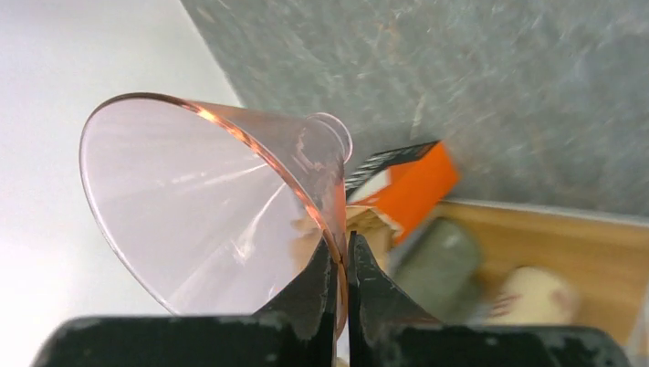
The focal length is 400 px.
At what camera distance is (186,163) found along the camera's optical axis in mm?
174

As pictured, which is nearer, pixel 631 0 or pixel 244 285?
pixel 244 285

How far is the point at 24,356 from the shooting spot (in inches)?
23.37

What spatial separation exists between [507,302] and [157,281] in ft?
1.267

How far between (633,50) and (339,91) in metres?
0.335

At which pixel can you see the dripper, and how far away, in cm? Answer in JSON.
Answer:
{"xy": [203, 194], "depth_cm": 18.4}

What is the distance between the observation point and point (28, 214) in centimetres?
59.2

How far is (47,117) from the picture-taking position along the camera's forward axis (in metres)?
0.599

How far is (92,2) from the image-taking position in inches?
24.48

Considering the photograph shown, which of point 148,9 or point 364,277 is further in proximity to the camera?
point 148,9

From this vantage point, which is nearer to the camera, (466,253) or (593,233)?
(593,233)

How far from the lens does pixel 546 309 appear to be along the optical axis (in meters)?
0.411

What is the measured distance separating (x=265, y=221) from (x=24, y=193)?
0.561 meters

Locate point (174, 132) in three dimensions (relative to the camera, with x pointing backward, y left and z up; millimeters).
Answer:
(-161, 59, 20)

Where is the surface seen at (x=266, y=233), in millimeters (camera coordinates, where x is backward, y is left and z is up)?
(-192, 27, -24)

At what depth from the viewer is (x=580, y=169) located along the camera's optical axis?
356 mm

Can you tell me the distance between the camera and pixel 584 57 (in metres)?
0.299
